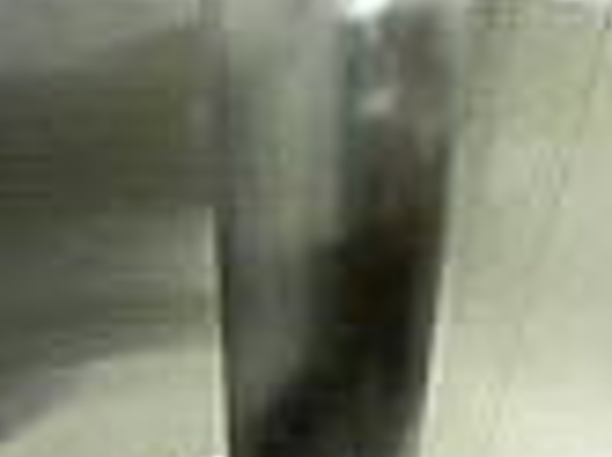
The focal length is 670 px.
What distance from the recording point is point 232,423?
4.09 inches

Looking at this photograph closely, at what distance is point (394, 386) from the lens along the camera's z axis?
0.312 feet

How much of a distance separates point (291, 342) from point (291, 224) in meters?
0.017

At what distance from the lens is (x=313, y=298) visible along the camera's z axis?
8.5 cm

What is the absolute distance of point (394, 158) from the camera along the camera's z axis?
0.083 meters

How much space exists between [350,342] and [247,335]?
0.045 ft

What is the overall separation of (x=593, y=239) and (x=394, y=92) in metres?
0.790

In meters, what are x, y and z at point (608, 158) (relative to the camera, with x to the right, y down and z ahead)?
(0.357, -0.083, 0.754)

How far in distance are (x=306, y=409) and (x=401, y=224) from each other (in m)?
0.029

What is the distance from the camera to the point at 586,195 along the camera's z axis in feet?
2.562

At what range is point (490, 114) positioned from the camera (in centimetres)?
79.9

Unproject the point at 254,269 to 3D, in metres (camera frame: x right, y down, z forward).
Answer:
(-0.006, 0.005, 0.085)

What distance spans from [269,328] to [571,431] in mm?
909

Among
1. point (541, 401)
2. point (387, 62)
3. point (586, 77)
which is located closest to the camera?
point (387, 62)

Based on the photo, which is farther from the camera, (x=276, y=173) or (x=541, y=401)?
(x=541, y=401)

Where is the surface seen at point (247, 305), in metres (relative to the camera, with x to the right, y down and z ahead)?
(-0.007, 0.010, 0.088)

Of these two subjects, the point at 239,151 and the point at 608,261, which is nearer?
the point at 239,151

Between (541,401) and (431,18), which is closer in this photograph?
(431,18)

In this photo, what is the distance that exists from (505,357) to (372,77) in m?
0.870

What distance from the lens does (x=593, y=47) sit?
29.15 inches

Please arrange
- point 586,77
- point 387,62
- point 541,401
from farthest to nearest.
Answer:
point 541,401
point 586,77
point 387,62

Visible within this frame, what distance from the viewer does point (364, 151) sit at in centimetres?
8.0

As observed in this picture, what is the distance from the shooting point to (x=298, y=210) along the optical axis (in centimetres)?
8.0
